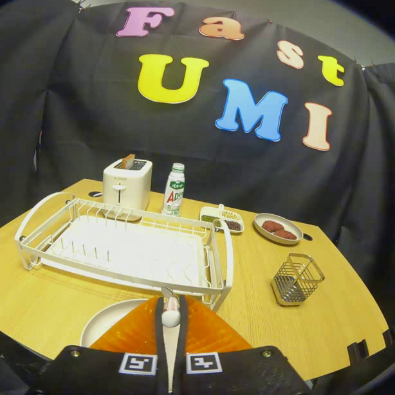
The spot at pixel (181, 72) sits 83.2 centimeters from the camera.
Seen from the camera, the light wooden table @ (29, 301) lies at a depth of 24.2 centimeters.
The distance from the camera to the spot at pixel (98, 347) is 6.4 centimeters.
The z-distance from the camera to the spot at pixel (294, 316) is 33.9 centimeters.
